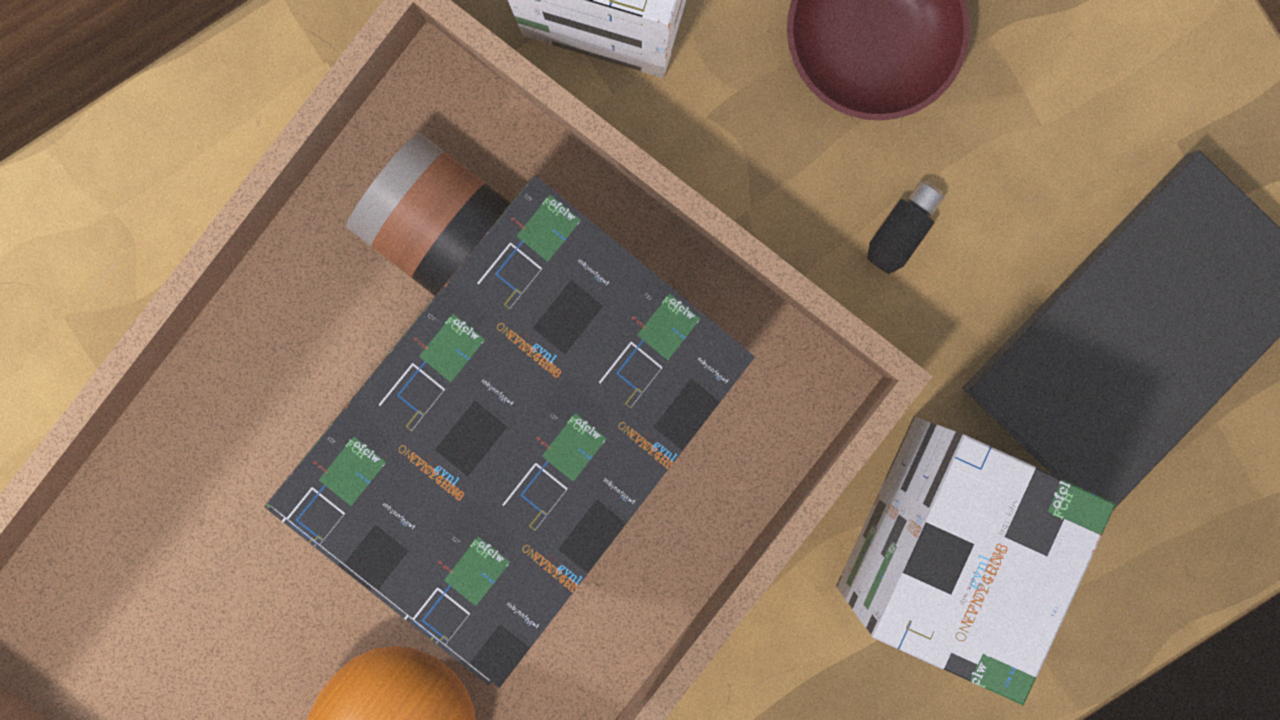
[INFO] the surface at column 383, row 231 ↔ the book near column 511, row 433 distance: 4.9 inches
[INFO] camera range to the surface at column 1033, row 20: 45.7 inches
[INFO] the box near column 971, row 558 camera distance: 38.5 inches
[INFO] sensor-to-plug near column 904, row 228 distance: 44.9 inches
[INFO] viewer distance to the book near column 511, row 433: 41.4 inches
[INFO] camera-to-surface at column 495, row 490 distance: 41.3 inches
